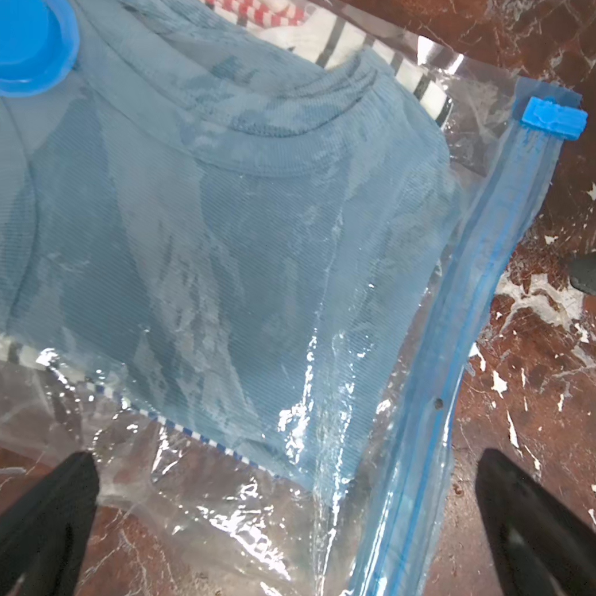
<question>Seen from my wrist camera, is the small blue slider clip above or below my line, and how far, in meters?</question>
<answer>Up: 0.055 m</answer>
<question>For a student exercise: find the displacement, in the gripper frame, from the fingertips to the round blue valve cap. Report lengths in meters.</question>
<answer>Left: 0.112 m, up: 0.091 m and forward: 0.116 m</answer>
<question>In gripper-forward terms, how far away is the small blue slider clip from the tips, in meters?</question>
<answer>0.152 m</answer>
